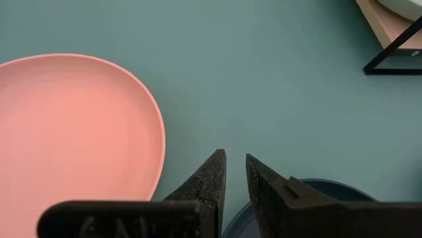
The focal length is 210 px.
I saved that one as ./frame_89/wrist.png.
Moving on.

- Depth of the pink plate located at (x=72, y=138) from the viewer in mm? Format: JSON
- {"result_mm": 196}
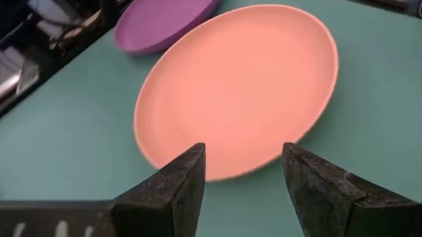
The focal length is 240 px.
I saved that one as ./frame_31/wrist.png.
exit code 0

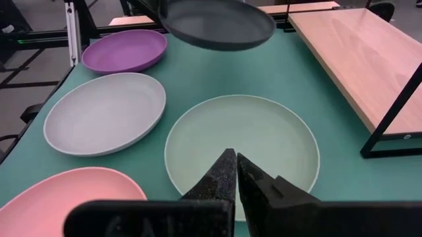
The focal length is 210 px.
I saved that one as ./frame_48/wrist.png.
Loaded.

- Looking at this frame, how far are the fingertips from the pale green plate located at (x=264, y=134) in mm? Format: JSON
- {"result_mm": 214}
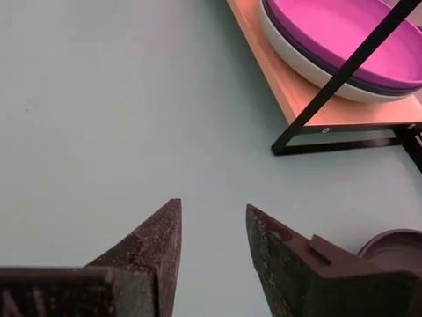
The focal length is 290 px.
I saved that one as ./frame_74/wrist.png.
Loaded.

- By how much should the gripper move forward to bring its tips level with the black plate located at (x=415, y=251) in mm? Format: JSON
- {"result_mm": 112}
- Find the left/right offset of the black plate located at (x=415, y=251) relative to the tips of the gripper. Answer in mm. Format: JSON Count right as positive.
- {"right_mm": 197}
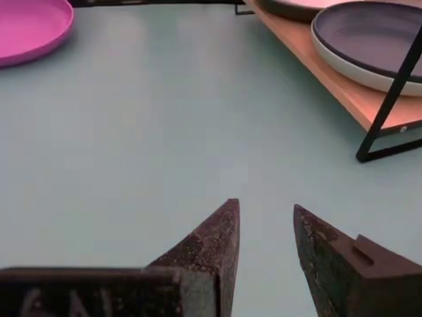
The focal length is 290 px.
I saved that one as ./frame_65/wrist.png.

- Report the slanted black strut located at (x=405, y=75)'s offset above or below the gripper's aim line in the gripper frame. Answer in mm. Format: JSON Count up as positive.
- {"up_mm": 39}
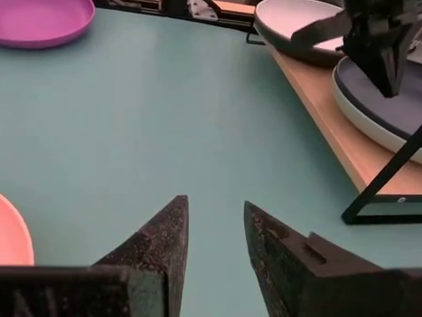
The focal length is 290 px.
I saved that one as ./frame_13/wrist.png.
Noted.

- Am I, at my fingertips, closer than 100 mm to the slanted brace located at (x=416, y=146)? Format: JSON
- {"result": false}
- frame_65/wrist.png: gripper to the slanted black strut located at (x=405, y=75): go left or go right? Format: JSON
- {"result": "right"}
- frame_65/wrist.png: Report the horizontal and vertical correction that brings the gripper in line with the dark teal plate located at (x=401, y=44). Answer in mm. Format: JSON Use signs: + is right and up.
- {"right_mm": 202, "up_mm": 68}
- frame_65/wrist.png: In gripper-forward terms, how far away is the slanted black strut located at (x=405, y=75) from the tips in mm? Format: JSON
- {"result_mm": 151}
